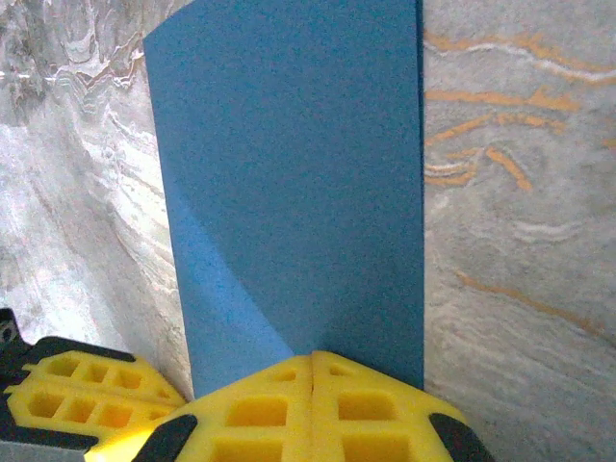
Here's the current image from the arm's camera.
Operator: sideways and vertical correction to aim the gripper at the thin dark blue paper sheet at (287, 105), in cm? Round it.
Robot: left by 1 / up by 6
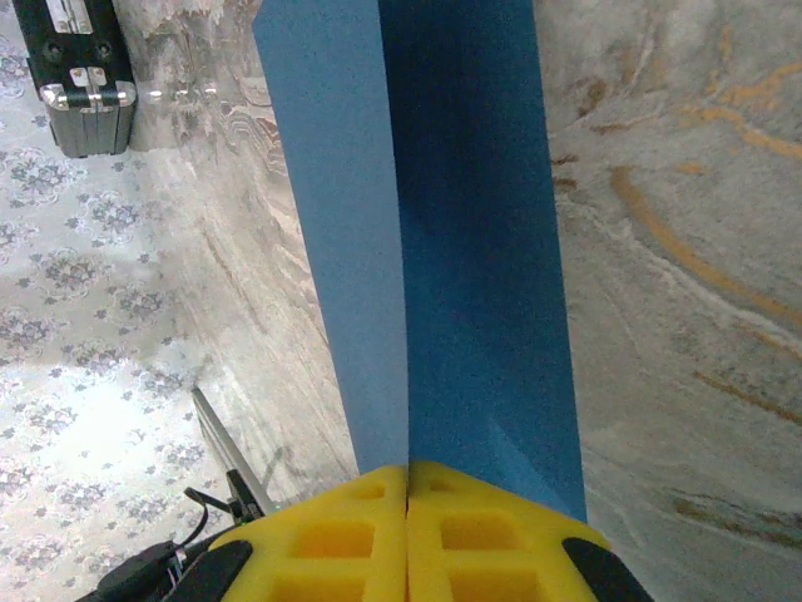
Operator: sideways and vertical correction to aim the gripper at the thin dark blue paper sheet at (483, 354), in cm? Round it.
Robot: right by 2 / up by 2
